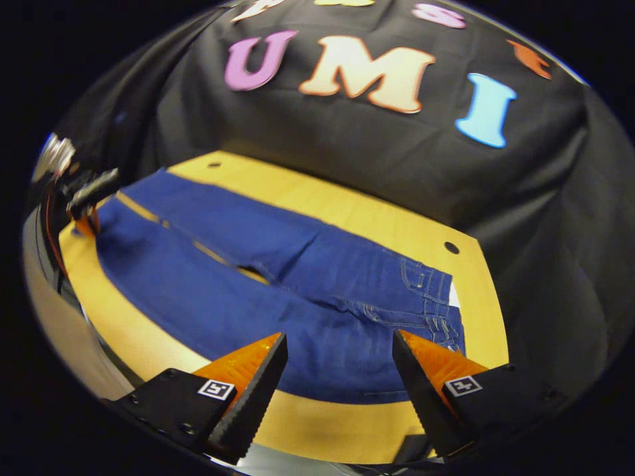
1. between the surface at 389,120 and the surface at 240,310 which is further from camera
The surface at 389,120.
2. depth from camera for the counter @ 340,205
Roughly is fine.
About 61 cm.
3. The surface at 182,128 further away than the surface at 248,241? (yes/no)
Yes.
